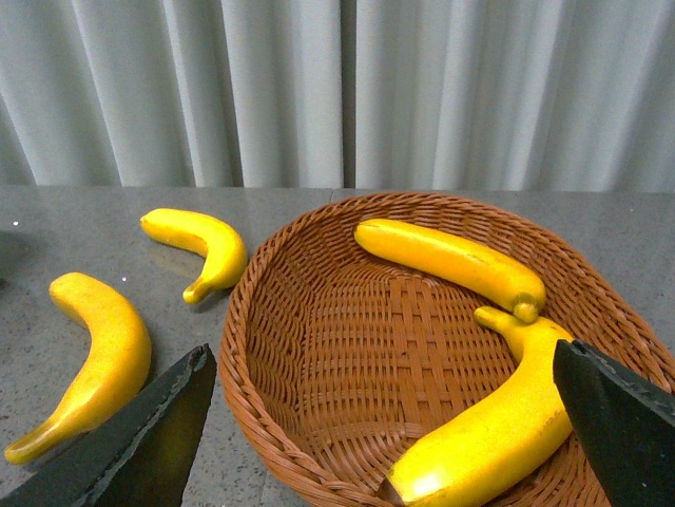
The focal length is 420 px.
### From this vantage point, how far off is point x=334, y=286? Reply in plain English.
It's roughly 15.0 inches from the lens.

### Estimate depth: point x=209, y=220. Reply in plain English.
I'd say 17.5 inches.

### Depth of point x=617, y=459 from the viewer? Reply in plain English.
Somewhere near 3.2 inches.

